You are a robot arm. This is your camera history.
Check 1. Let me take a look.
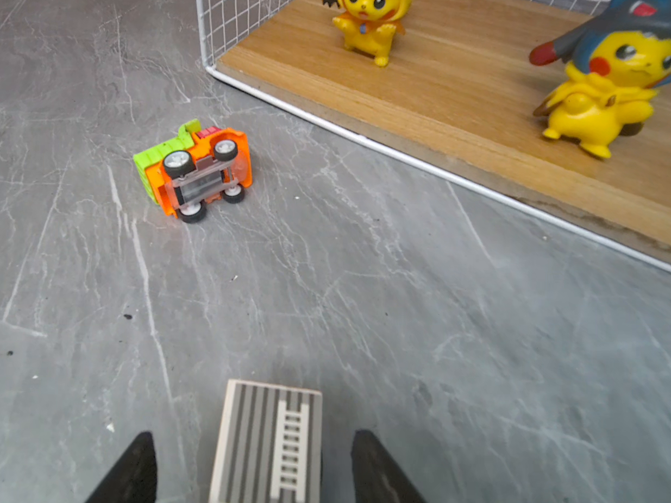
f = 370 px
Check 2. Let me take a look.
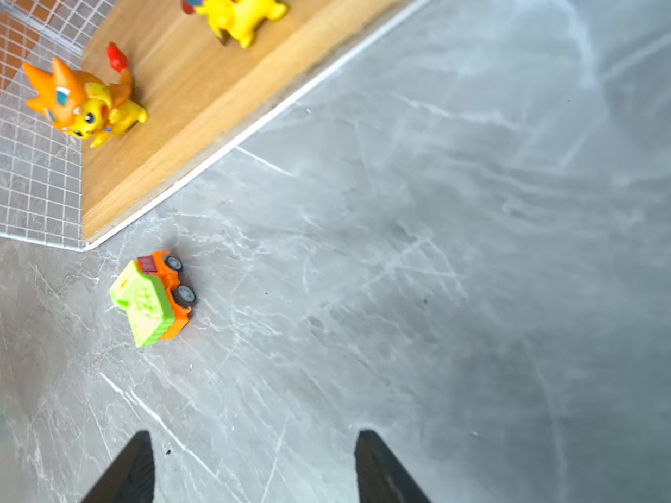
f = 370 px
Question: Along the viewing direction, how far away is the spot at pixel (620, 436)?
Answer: 4.7 inches

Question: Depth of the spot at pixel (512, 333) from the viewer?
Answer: 5.2 inches

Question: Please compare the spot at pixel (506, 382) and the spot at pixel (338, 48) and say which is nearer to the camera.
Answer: the spot at pixel (506, 382)

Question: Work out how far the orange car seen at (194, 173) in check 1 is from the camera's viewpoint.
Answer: 6.0 inches

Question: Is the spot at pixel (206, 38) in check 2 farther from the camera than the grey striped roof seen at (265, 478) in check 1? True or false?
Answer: true

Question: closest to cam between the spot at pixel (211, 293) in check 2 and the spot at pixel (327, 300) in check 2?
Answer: the spot at pixel (327, 300) in check 2

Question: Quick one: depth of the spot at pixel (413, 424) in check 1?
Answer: 5.4 inches

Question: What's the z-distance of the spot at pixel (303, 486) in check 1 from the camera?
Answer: 3.3 inches

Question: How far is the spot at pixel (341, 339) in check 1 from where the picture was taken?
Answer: 5.9 inches

